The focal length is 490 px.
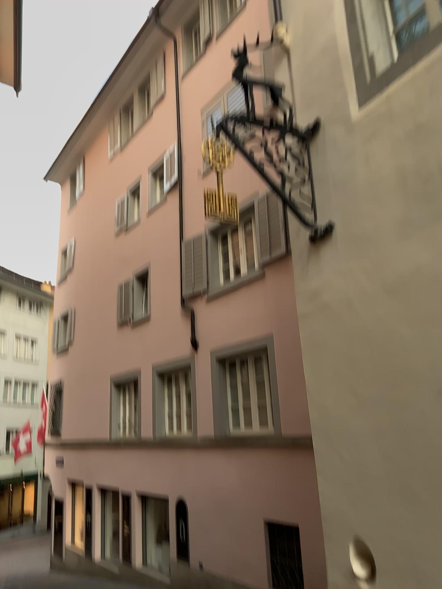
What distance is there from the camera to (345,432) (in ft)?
11.3

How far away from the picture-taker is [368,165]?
133 inches

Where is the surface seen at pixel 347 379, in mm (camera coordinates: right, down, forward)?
(885, 611, 3465)

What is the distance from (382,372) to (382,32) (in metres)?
2.48

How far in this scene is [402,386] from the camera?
9.90 ft

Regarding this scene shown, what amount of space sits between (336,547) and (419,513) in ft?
2.85

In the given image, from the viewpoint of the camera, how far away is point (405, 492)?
116 inches

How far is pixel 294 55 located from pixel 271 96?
64cm

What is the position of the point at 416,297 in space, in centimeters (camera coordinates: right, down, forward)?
(117, 2, 297)

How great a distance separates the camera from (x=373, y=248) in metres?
3.31

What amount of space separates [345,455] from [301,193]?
2064 millimetres

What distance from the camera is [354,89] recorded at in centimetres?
358

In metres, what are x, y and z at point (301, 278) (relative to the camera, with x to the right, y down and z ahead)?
(0.65, -0.12, 4.03)

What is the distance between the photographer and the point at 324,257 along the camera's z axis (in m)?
3.79

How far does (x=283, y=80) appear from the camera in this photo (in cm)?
427

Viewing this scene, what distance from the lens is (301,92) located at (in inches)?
163
